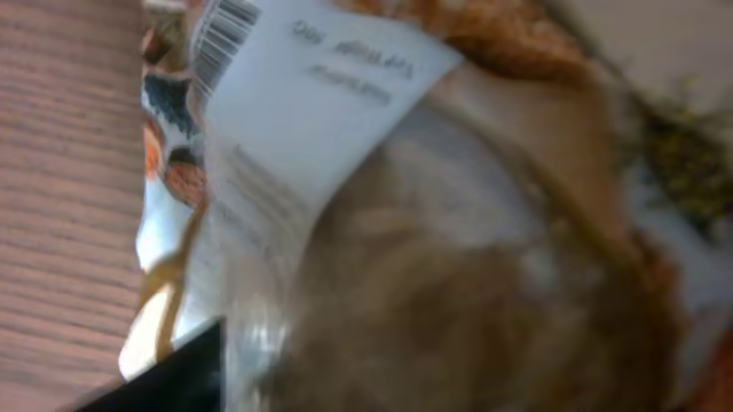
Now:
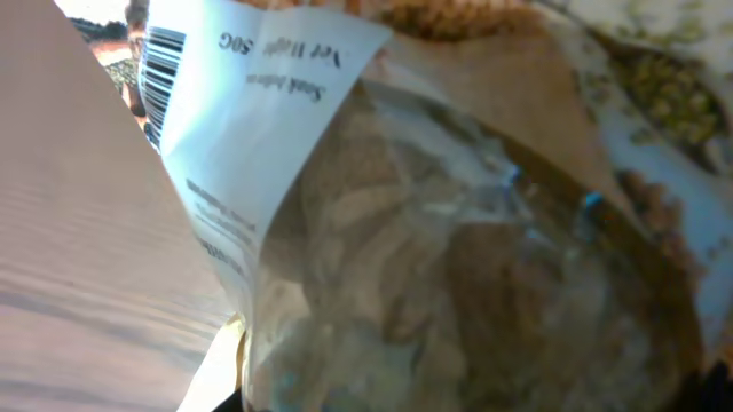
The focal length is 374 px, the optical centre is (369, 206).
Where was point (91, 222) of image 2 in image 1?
[5, 195]
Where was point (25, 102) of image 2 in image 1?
out of view
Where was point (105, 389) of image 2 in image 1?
out of view
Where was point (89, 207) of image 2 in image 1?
out of view
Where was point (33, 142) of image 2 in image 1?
out of view
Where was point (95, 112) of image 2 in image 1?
out of view
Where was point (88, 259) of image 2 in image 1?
[27, 273]
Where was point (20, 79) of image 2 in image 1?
out of view
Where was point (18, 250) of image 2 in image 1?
out of view
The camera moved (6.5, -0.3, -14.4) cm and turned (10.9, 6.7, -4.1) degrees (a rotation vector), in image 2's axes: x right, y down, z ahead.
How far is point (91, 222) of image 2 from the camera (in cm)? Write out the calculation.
In image 1: (5, 195)
Lens distortion: small
With the camera's turn undone = (5, 195) rotated by (-10.9, -6.7, 4.1) degrees = (-95, 238)
Parallax in x = -95 - 91 = -186 px
Pixels from centre = -95 - 369 = -464 px
Depth = (focal length * move right - pixels from centre * move ahead) / parallax = (374 * 6.5 - (-464) * (-14.4)) / (-186) = (2431 - 6681.6) / (-186) = -4250.6 / (-186) = 22.9 cm
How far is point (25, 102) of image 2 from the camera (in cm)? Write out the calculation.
In image 1: out of view, so can't triangulate
Depth: about 21.9 cm
